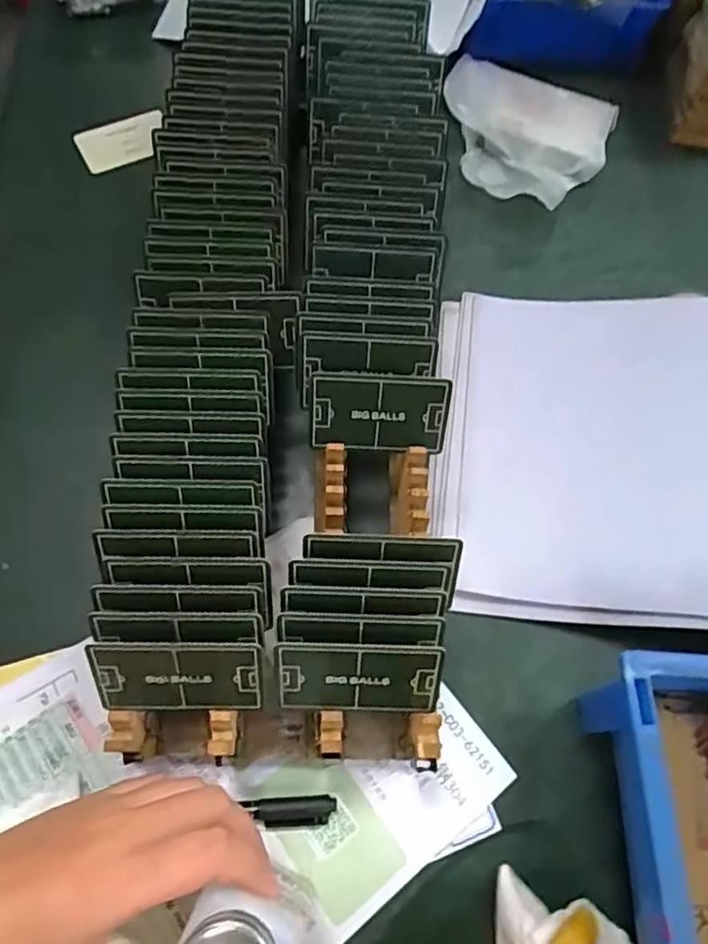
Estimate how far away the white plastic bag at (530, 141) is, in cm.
58.8
